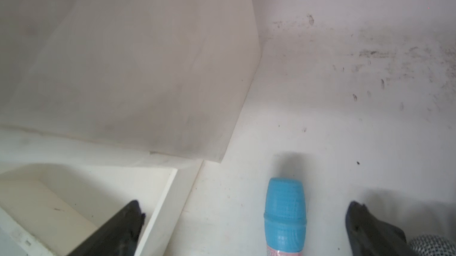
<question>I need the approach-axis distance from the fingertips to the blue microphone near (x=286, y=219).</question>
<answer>6.6 cm</answer>
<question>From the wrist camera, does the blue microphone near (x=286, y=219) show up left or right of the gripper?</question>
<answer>right</answer>
